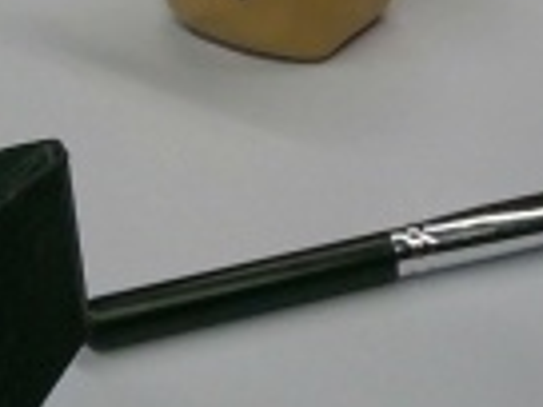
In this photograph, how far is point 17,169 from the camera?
3.31 inches

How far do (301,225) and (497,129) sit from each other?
0.072m

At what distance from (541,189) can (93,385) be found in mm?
127

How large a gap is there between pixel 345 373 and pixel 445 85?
0.409 feet

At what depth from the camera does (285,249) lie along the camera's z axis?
0.229 m

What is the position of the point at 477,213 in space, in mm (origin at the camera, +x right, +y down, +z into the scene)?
(52, 3, 215)

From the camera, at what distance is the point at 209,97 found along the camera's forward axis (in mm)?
291

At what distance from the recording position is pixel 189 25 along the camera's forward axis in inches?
12.99

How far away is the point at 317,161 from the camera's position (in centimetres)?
25.8

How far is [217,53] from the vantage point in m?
0.312

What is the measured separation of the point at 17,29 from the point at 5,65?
27mm

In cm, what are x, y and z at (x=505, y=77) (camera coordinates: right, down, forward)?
(7.9, -4.3, 28.5)

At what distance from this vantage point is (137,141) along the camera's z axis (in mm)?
274

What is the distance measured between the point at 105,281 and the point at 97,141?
62 millimetres

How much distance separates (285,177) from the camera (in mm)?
254

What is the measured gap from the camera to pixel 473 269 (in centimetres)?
21.6

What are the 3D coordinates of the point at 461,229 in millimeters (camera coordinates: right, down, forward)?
(47, 6, 211)
